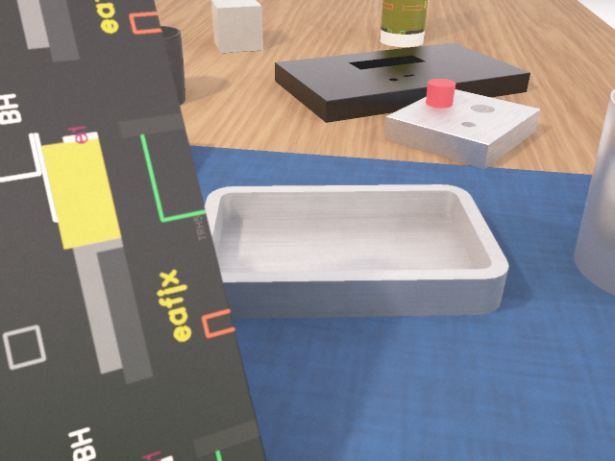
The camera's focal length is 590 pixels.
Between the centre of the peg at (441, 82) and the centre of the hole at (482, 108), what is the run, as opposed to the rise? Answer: 0.035 meters
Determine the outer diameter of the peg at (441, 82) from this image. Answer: 0.022 meters
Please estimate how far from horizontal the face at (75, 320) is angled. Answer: 51 degrees
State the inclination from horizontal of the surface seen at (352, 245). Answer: 0 degrees
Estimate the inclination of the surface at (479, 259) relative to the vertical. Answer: 0 degrees
